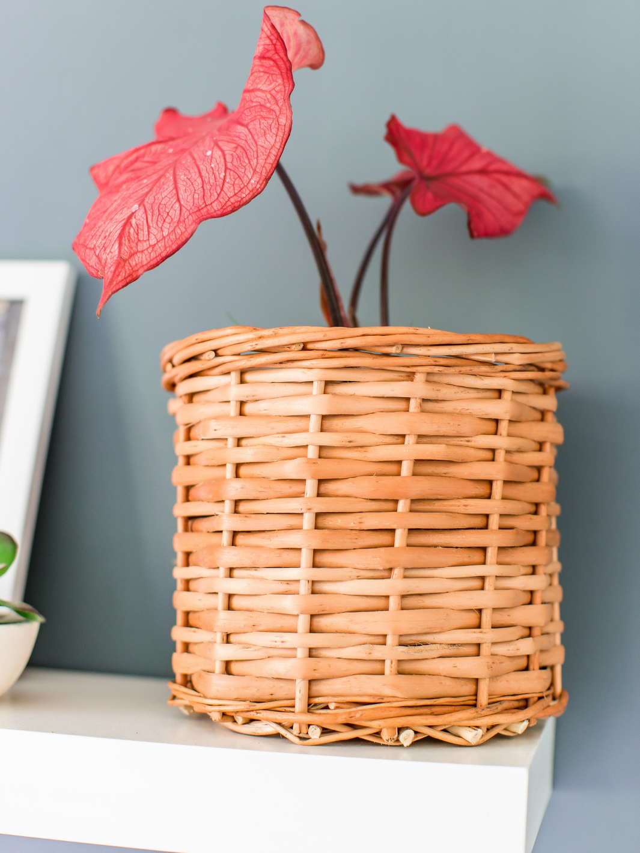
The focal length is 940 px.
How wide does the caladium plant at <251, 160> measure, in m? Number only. 0.182
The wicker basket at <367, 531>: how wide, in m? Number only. 0.169
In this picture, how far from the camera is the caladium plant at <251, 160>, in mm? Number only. 379
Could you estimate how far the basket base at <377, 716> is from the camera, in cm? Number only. 39.7
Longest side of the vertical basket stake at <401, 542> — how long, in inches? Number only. 6.2
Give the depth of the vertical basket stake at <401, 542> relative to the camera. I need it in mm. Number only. 400
